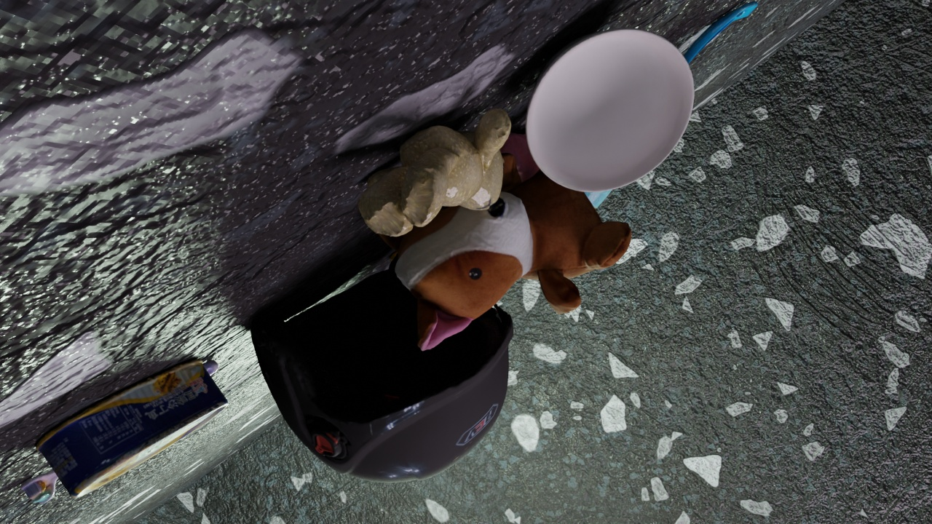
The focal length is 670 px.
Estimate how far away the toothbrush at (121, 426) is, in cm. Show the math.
Edge pixels: (22, 487), (214, 381)
True span across the view: about 19.9 cm
Apparent span = sqrt((214 - 22)^2 + (487 - 381)^2) = 219 px
Distance from the camera = focal length * true span / apparent span = 670 * 19.9 / 219 = 60.9 cm
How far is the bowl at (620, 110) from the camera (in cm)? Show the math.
Edge pixels: (527, 110), (692, 110)
True span across the view: about 11.8 cm
Apparent span = 692 - 527 = 165 px
Distance from the camera = focal length * true span / apparent span = 670 * 11.8 / 165 = 47.9 cm
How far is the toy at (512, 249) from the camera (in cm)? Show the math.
Edge pixels: (410, 291), (624, 222)
True span across the view: about 17.9 cm
Apparent span = sqrt((624 - 410)^2 + (291 - 222)^2) = 225 px
Distance from the camera = focal length * true span / apparent span = 670 * 17.9 / 225 = 53.3 cm
